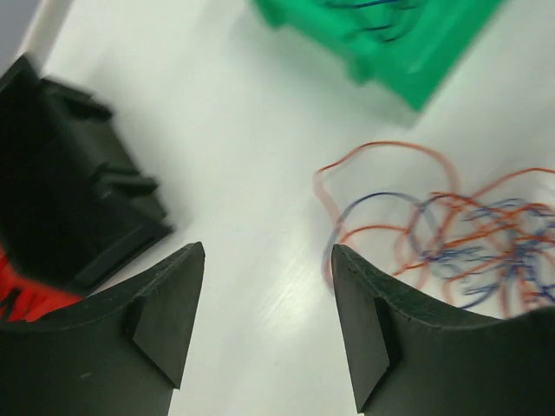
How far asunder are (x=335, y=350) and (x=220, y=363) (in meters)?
0.11

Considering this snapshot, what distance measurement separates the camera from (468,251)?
0.835 feet

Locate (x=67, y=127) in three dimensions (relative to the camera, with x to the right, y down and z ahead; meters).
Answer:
(-0.165, -0.066, 0.261)

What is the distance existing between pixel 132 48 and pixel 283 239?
0.24 metres

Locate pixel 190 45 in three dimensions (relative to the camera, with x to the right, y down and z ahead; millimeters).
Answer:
(-84, -157, 316)

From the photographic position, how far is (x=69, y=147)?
261mm

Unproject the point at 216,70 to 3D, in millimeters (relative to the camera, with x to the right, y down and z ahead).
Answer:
(-58, -130, 309)

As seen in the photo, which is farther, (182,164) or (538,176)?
(182,164)

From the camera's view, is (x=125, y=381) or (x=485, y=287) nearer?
(x=125, y=381)

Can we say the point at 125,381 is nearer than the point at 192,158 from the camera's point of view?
Yes

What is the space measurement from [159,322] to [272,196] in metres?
0.21

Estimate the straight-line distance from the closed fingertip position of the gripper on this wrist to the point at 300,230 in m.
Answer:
0.14

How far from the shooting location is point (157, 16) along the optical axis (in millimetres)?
324

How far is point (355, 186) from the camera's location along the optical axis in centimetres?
27.8

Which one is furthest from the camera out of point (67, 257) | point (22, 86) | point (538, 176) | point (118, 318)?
point (67, 257)

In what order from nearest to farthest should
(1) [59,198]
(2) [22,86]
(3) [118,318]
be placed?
1. (3) [118,318]
2. (2) [22,86]
3. (1) [59,198]

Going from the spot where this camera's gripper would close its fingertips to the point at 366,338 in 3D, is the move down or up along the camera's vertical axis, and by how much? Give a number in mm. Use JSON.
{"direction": "down", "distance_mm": 19}

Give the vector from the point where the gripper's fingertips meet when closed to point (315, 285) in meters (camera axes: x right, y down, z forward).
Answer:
(0.036, 0.046, 0.141)

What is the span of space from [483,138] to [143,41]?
0.32 meters

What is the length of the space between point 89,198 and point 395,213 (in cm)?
30.1

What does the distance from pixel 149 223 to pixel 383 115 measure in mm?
211

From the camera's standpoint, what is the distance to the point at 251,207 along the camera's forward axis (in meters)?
0.30

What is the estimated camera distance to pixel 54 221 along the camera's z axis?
339 millimetres

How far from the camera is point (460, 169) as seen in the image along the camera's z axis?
255mm

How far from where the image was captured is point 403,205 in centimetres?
26.8

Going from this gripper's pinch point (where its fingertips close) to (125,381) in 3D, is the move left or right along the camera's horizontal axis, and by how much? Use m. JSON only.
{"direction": "left", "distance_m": 0.030}

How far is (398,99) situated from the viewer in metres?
0.27
